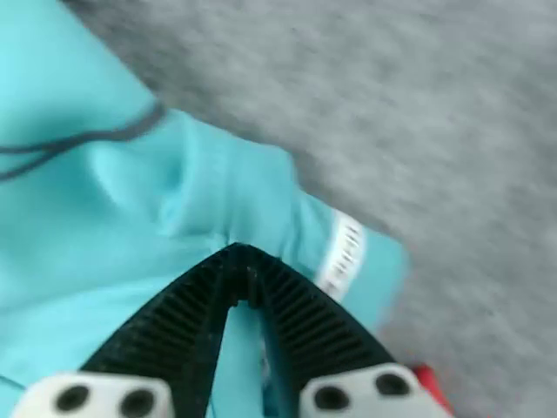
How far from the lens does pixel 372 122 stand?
113 mm

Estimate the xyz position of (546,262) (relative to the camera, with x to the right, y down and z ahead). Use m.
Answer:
(0.092, 0.020, 0.134)

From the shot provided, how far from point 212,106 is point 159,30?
2.3 cm

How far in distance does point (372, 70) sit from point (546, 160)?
6.1 centimetres

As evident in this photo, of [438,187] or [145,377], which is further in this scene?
[438,187]

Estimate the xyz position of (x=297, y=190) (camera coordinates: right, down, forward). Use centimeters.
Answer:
(0.7, -0.4, 12.0)

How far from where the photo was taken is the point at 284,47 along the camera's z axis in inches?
4.12

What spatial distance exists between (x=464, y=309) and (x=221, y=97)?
112mm

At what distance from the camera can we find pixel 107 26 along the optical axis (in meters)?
0.10

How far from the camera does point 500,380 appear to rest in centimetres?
15.9

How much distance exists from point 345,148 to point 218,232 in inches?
1.88

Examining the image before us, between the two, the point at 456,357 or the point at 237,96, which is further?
the point at 456,357

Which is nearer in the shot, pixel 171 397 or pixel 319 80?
pixel 171 397

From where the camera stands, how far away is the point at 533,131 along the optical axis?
114 millimetres

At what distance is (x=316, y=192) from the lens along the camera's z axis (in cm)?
12.2

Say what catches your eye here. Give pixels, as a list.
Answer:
- white label [345,248]

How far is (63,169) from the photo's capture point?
0.12 metres

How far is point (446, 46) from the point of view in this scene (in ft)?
0.34
